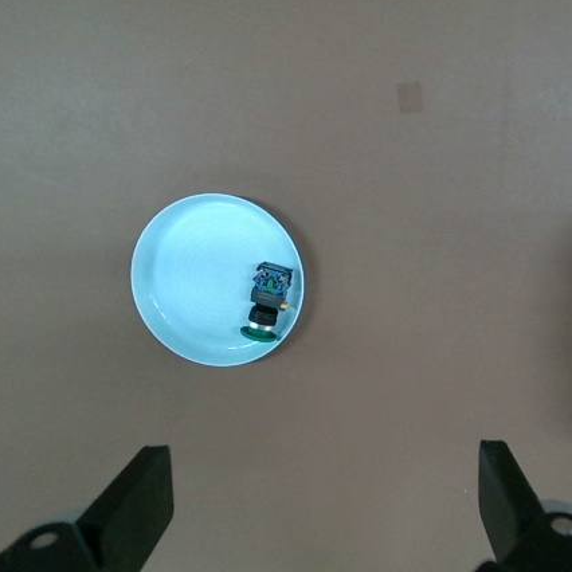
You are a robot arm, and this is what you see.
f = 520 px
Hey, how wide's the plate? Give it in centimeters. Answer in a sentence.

Edge to edge, the plate spans 18.6 centimeters.

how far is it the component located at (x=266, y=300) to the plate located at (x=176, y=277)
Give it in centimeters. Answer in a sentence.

The segment joining the component and the plate has a length of 11.2 centimeters.

